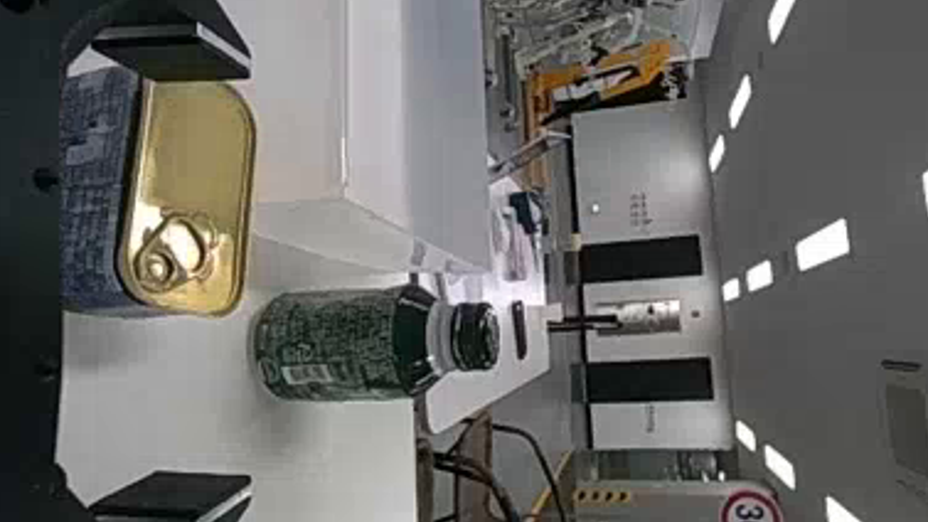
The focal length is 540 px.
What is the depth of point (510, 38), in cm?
501.5
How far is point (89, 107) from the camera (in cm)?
19.5
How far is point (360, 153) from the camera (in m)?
0.44
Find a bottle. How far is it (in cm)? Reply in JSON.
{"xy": [350, 343], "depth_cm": 28.1}
